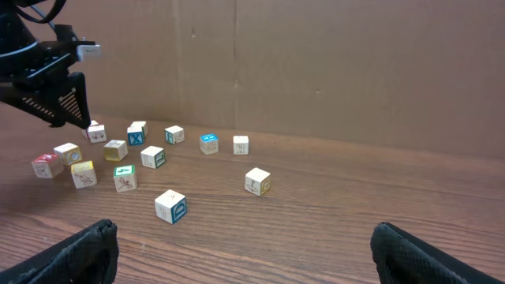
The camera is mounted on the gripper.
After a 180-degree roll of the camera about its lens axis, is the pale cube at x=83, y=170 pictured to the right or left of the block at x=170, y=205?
right
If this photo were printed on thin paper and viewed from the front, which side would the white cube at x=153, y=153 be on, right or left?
left
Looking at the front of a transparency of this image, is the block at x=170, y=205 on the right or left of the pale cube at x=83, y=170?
right
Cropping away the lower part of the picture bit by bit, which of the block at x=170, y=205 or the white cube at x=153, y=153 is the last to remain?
the white cube
